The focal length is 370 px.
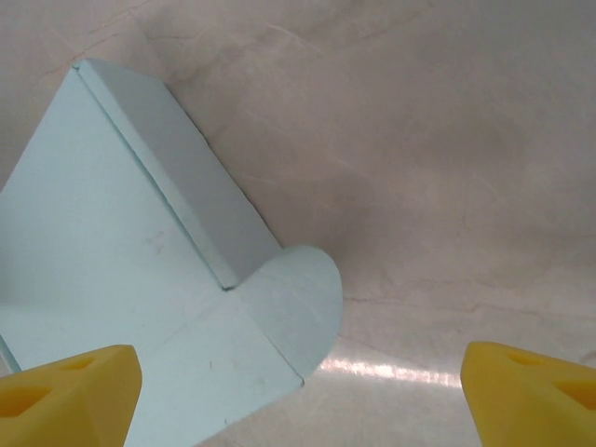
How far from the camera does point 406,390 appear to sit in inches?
5.71

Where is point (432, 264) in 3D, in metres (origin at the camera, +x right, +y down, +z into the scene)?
(0.051, 0.015, 0.133)

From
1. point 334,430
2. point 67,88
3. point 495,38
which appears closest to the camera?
point 495,38

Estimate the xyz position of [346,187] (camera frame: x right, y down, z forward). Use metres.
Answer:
(0.021, -0.014, 0.142)

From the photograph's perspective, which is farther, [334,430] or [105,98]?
[334,430]

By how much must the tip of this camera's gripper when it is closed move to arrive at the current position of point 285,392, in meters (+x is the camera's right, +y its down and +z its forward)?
(-0.004, 0.019, 0.026)

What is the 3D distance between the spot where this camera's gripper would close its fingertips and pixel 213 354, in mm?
47

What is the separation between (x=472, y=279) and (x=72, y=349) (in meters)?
0.173

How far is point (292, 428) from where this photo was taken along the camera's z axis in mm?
171

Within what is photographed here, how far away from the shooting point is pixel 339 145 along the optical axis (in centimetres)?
14.0

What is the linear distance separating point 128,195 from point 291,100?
7.2cm

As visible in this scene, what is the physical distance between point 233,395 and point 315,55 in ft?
0.420

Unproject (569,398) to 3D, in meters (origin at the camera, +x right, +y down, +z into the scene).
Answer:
(0.048, 0.030, 0.063)

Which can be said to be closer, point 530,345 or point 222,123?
point 530,345

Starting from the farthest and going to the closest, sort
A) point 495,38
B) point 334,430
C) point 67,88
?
point 334,430, point 67,88, point 495,38

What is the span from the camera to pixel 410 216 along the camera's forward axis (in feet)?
0.439

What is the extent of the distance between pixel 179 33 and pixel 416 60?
104 mm

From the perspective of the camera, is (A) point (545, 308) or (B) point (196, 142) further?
(B) point (196, 142)

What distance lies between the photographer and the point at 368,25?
0.422 feet

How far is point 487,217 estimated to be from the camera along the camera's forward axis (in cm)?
12.3

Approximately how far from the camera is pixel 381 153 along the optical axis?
134 mm

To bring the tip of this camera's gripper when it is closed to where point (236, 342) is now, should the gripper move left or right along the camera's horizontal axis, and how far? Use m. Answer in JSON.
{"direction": "left", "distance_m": 0.021}

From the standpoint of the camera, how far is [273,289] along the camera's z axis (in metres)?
0.117

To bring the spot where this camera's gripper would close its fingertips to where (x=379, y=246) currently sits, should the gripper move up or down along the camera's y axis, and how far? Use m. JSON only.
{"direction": "up", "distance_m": 0.027}

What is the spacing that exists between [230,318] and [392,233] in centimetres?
6.6

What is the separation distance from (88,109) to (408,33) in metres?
0.118

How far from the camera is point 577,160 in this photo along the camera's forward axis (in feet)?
0.362
